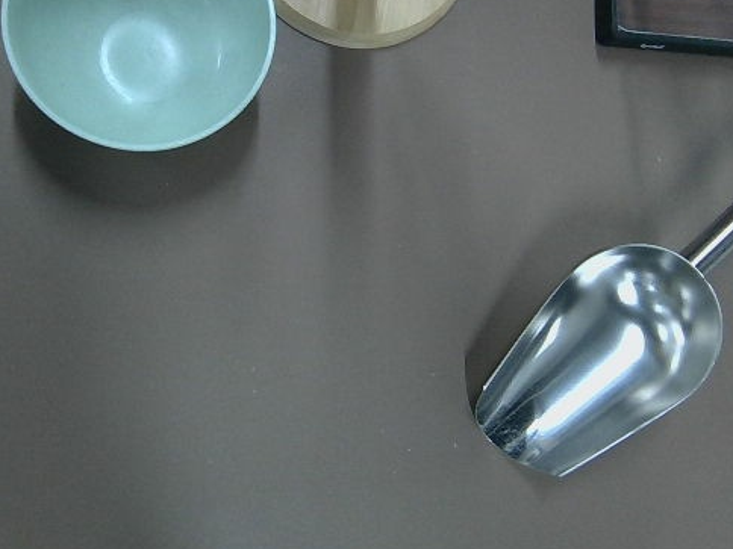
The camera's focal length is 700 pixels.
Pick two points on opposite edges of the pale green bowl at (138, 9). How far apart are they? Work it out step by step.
True size ≈ 13.3 cm
Edges: (2, 22), (274, 22)
Size in the image = 274 - 2 = 272 px
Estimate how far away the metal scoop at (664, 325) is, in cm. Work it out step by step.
True size ≈ 8.9 cm
Edges: (594, 255), (709, 370)
Size in the image = sqrt((709 - 594)^2 + (370 - 255)^2) = 163 px
Distance = focal length * true size / size in the image = 700 * 8.9 / 163 = 38.2 cm
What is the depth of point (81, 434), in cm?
37.4
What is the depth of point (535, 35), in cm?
44.8
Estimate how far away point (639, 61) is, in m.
0.458
